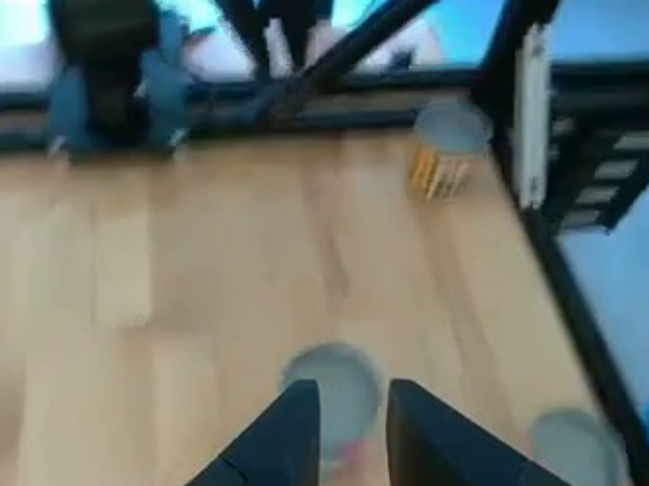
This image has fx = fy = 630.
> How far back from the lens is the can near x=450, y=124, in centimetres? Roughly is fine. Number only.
56
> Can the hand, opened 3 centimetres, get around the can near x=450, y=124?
No.
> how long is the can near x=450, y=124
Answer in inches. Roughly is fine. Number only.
4
